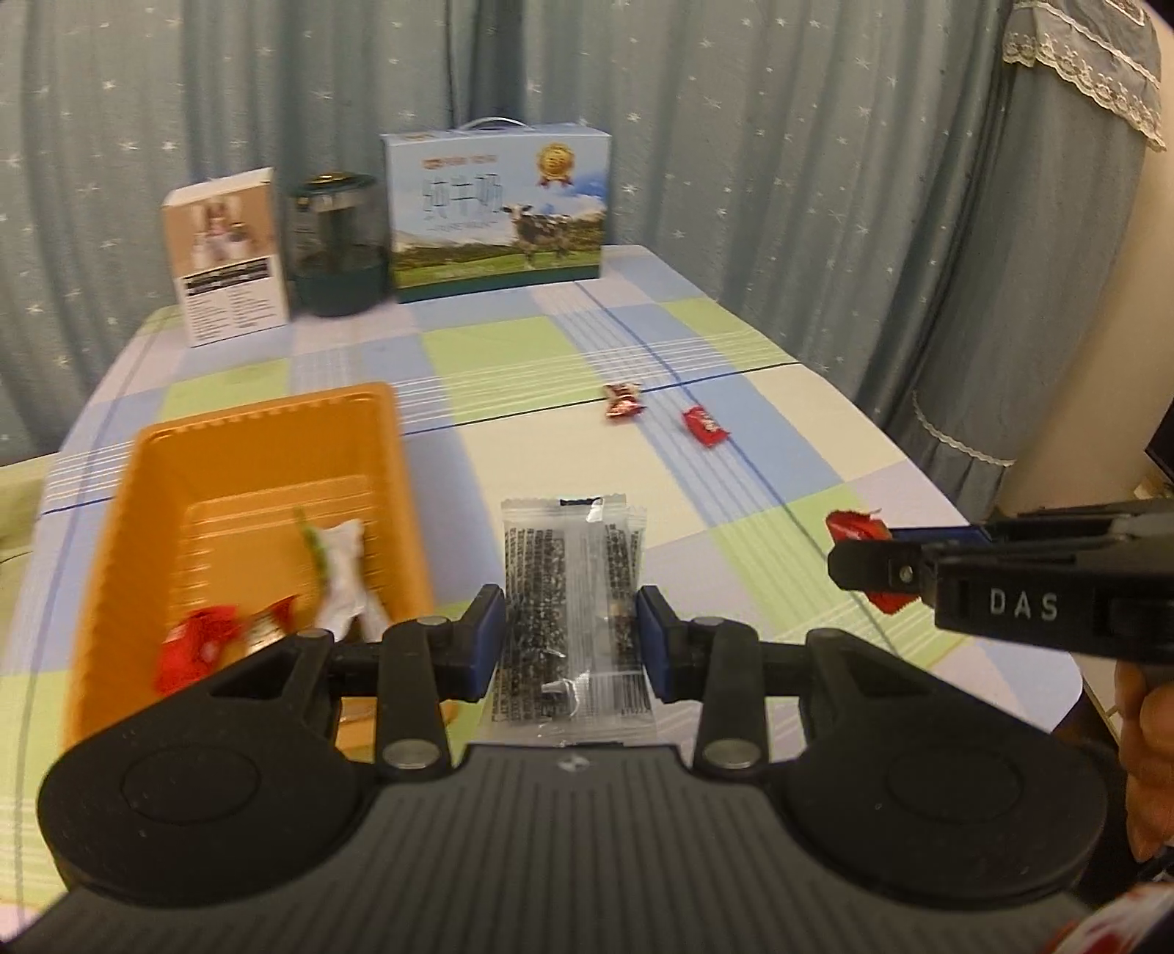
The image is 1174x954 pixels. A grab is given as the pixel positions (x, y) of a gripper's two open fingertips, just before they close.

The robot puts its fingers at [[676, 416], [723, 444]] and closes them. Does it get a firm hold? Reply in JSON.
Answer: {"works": true}

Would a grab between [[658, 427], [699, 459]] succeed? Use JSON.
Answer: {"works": false, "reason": "misses"}

